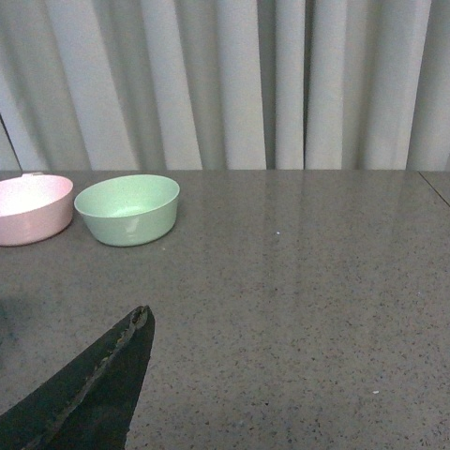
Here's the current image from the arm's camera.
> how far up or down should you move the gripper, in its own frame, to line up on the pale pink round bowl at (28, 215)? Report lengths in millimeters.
121mm down.
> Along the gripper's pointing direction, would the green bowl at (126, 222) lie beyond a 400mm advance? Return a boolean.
False
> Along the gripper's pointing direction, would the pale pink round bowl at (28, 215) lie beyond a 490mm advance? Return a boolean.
False
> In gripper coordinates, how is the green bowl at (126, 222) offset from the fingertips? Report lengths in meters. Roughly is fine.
0.15m left / 0.12m down / 0.27m forward.
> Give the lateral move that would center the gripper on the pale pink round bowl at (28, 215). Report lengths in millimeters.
267mm left.
